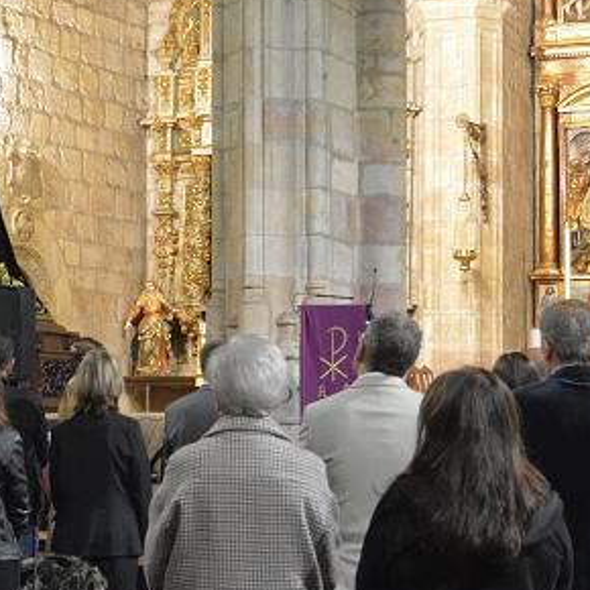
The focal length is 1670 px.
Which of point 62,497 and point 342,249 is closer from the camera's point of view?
point 62,497

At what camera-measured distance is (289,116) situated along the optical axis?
11.8 metres

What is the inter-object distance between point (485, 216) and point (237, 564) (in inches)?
617

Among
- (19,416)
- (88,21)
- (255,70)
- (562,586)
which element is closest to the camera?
(562,586)

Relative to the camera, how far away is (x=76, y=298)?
17.1 meters

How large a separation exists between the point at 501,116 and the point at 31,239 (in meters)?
6.07

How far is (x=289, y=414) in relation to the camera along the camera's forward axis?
37.0 feet

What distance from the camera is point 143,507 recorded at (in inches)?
256

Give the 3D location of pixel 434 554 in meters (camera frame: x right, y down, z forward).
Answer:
(0.29, 0.54, 3.47)

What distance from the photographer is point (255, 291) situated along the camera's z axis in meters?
11.6

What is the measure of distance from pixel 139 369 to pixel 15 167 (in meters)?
2.74

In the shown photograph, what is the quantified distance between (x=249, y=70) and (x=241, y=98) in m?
0.21

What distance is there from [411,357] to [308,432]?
1.19ft

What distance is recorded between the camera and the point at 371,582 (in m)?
3.53

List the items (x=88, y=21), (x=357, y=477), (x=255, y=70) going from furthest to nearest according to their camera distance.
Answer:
1. (x=88, y=21)
2. (x=255, y=70)
3. (x=357, y=477)

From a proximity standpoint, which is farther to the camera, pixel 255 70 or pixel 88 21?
pixel 88 21

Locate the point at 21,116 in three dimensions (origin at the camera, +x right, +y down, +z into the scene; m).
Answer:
(-2.65, -1.73, 16.07)

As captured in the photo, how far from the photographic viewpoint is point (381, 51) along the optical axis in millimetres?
12611

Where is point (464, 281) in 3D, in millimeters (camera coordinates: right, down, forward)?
(1932, -149, 19231)

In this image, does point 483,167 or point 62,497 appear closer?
point 62,497

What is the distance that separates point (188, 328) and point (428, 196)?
3.48m

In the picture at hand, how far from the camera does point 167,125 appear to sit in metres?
18.5

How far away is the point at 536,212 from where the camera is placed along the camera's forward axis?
20.6 metres
